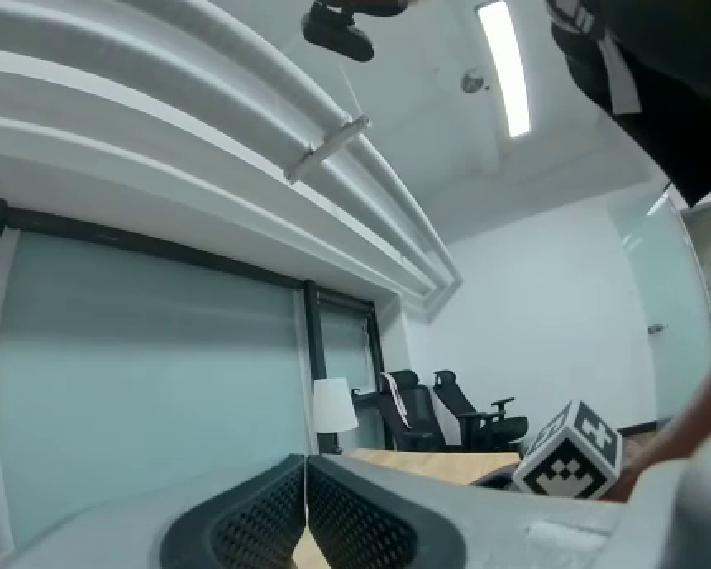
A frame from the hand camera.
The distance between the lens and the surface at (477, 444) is 5.7 feet.
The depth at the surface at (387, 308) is 7.7 feet.
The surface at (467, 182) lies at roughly 10.7 feet from the camera.
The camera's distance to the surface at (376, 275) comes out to 6.6 feet.
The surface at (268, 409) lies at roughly 3.8 feet from the camera.
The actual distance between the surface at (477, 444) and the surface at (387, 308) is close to 4.6 feet.
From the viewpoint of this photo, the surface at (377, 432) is 6.4 feet away.
